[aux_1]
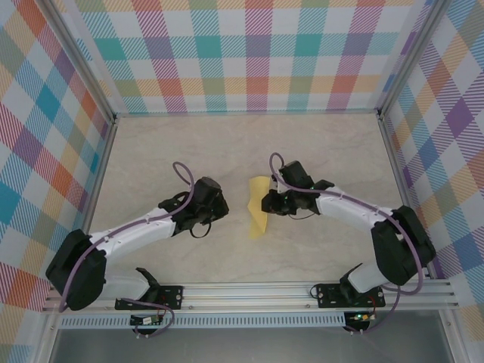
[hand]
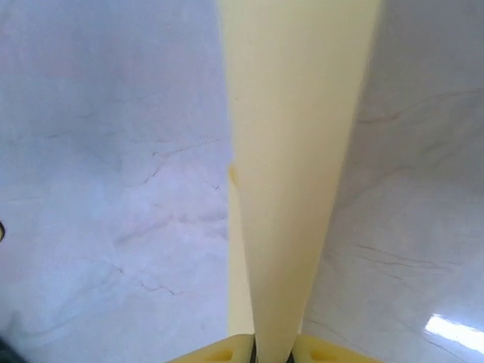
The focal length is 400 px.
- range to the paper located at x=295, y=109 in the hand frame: 16.8 centimeters.
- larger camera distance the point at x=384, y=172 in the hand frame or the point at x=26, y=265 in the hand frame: The point at x=26, y=265 in the hand frame.
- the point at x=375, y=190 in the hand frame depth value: 14.9 centimeters.
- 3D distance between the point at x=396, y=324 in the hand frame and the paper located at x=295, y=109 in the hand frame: 9.5 centimeters.
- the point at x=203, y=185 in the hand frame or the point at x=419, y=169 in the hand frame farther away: The point at x=203, y=185 in the hand frame.
